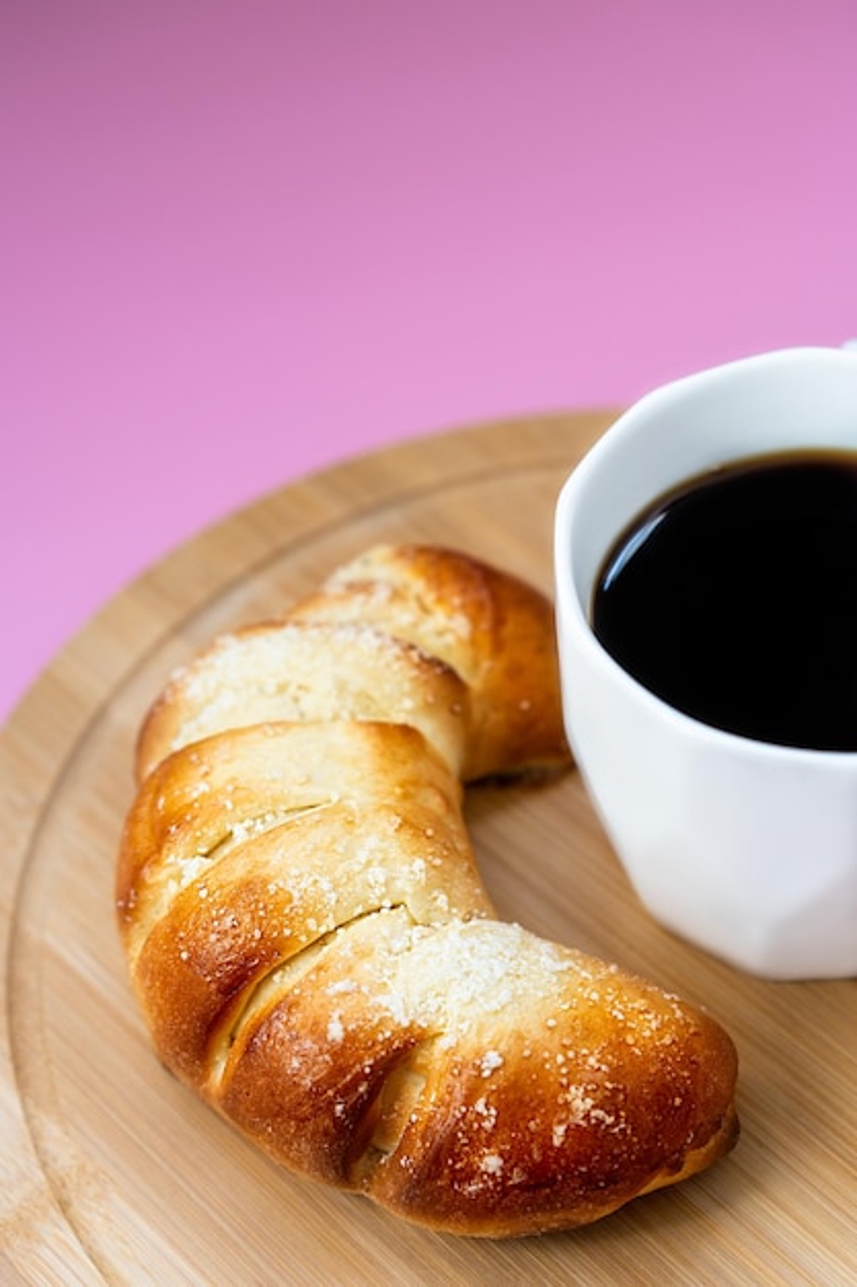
**Question:** For this image, determine the depth of the croissant at pixel (395, 915). Answer in centimeters. Number only.
**Answer:** 46.3

**Question:** How far away from the viewer does point (845, 582) sit in centimeters? Number only.
**Answer:** 48.5

**Question:** Range to point (586, 901) in centimeters? Number only.
**Answer:** 50.9

**Question:** What distance separates point (391, 854) from the camera in centimeters? Number only.
**Answer:** 46.8

